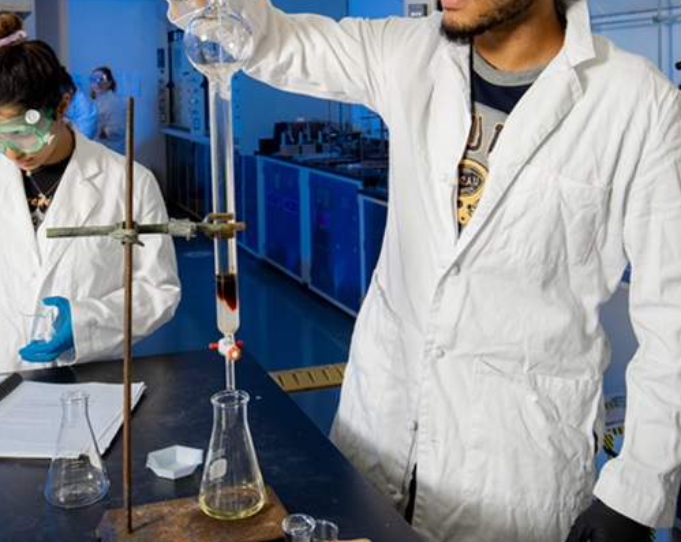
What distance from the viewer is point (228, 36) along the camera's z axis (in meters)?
1.18

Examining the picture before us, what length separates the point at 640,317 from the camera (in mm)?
1439

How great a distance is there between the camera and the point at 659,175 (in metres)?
1.41

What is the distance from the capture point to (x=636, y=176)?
144 centimetres

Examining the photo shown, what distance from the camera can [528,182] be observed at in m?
1.49

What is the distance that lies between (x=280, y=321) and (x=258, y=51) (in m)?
3.79

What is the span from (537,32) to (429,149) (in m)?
0.28

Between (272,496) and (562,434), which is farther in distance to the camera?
(562,434)

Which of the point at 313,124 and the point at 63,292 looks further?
the point at 313,124

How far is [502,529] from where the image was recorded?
1522 millimetres

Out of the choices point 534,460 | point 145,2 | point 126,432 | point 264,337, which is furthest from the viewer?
point 145,2

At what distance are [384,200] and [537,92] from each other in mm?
3168

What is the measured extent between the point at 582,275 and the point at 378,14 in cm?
581

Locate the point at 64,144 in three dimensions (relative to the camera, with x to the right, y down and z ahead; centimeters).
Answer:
(-65, -30, 213)

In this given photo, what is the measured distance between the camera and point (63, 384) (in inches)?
71.0

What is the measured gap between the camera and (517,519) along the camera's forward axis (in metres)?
1.51

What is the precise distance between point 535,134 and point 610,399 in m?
1.75

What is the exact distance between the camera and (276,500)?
1.25m

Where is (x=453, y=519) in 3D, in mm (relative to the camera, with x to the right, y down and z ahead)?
(189, 413, 1543)

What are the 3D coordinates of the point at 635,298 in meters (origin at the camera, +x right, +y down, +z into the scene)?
(0.47, 0.04, 1.45)

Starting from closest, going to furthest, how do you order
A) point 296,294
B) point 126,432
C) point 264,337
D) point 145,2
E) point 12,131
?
point 126,432, point 12,131, point 264,337, point 296,294, point 145,2

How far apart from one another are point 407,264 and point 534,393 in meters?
0.33

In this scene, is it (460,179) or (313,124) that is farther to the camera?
(313,124)
